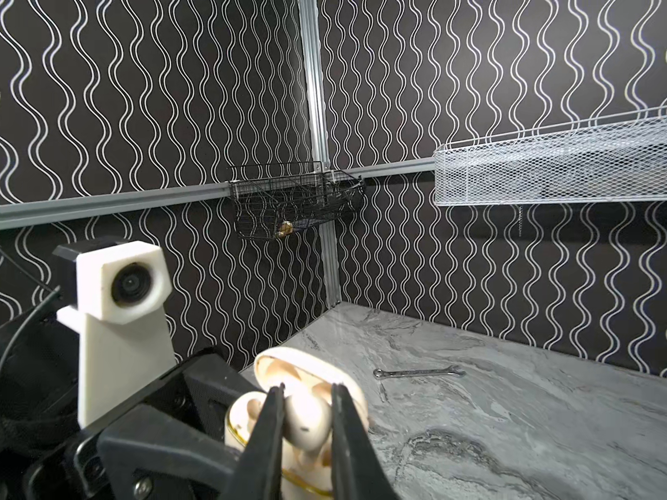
Of the point at <27, 302> and the point at <430, 169>, the camera is farther from the point at <430, 169>.
The depth of the point at <506, 110> is 0.63 m.
Comparing the point at <588, 206> with the point at <467, 325>, the object at greater depth is the point at <467, 325>.
